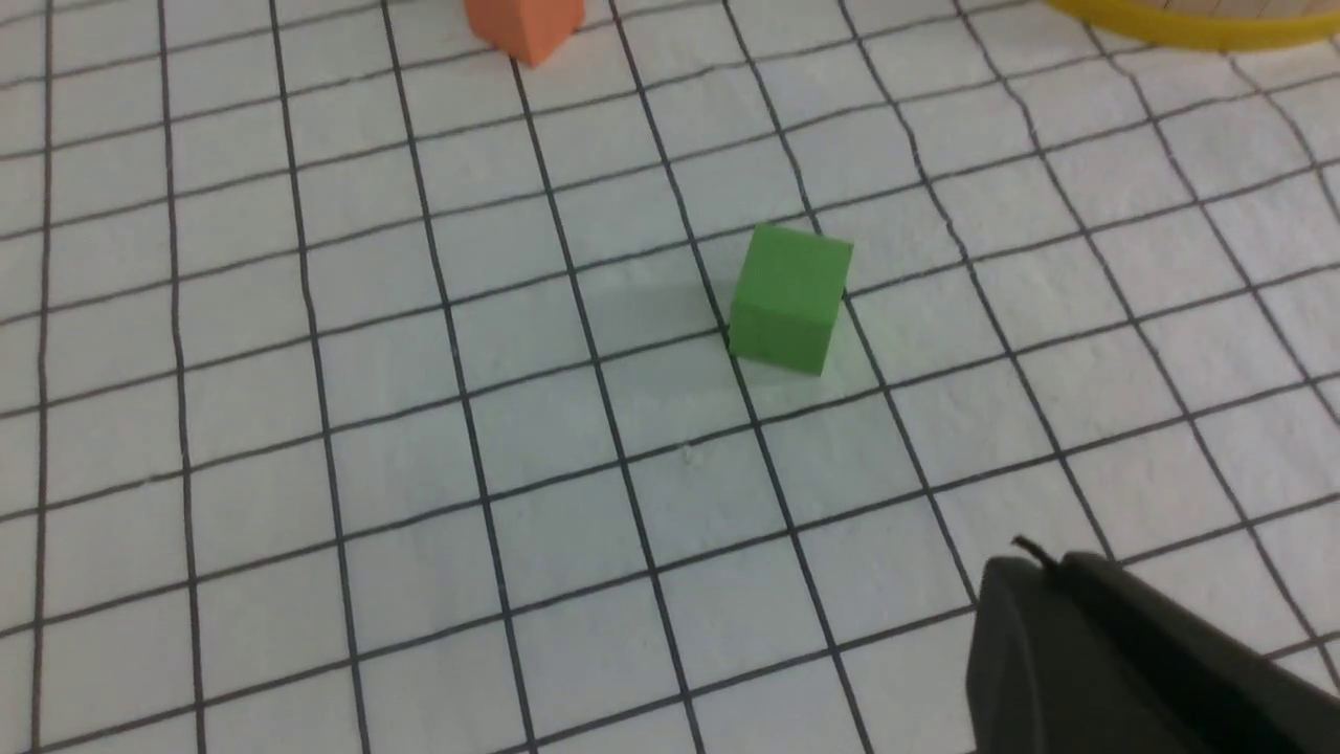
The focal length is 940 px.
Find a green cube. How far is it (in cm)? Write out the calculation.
Pixel: (793, 275)
Edges: (772, 363), (802, 232)
Span in the image = sqrt((802 - 772)^2 + (363 - 232)^2) = 134 px
Actual span ≈ 4.7 cm
Depth = focal length * actual span / span in the image = 940 * 4.7 / 134 = 33.0 cm
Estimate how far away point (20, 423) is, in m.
0.336
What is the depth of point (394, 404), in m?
0.335
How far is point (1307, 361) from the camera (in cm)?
33.2
